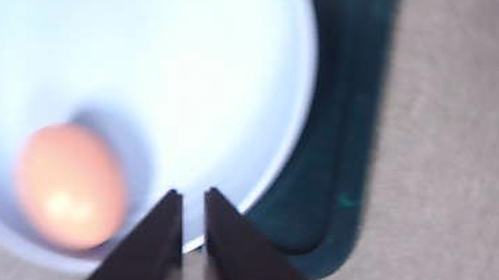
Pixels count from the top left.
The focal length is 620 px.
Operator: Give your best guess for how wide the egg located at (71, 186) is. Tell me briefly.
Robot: Somewhere near 47 mm.
